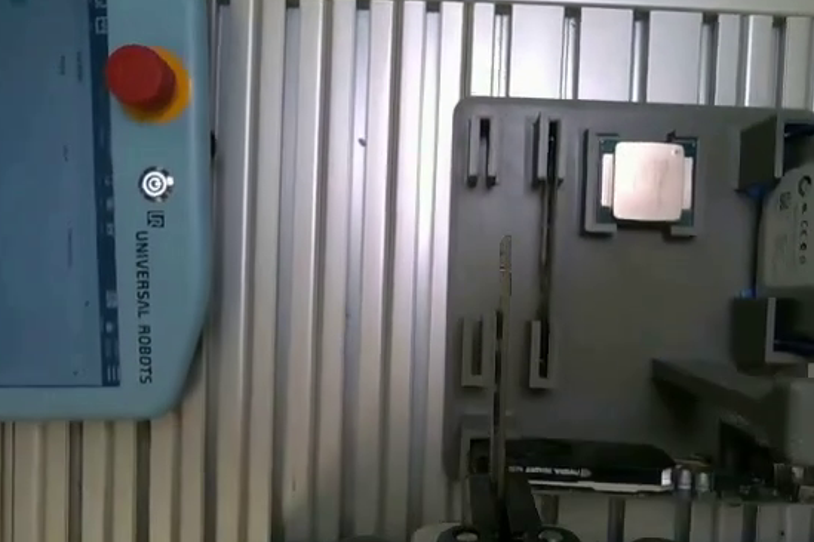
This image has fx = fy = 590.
Q: The square silver processor chip at (645, 174) less wide than 2 centimetres? (yes/no)
A: No.
Q: Tell me how far into the scene the square silver processor chip at (645, 174) sits, measured from the camera. Give it in cm. A rough figure will do. Just the number.
A: 31
